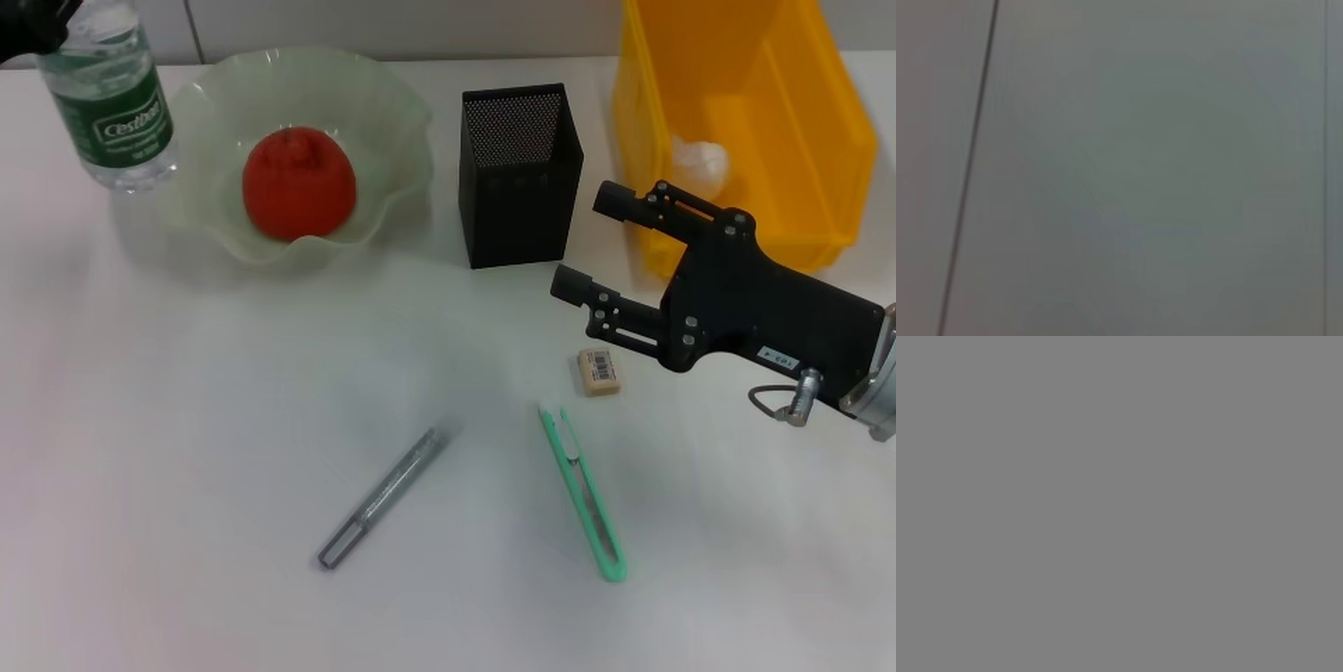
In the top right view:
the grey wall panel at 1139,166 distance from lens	17.7 inches.
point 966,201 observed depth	14.3 inches.
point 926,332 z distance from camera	13.5 inches.
